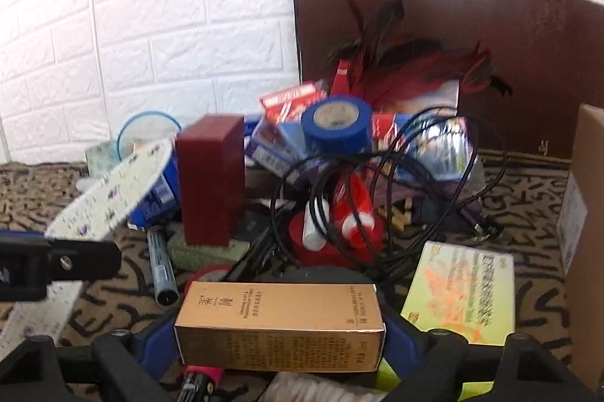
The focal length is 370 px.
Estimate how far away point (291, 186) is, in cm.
31.1
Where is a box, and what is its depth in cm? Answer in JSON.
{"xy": [243, 326], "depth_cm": 11.8}
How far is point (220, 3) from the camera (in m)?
0.415
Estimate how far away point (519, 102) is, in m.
0.364
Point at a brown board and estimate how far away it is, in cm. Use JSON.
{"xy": [564, 52], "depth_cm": 31.1}
